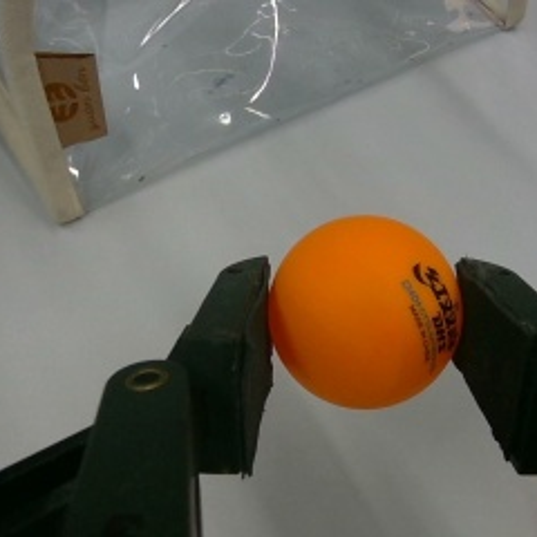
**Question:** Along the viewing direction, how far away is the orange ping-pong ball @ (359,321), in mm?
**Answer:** 72

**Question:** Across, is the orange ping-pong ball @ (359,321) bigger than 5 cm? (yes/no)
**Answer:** no

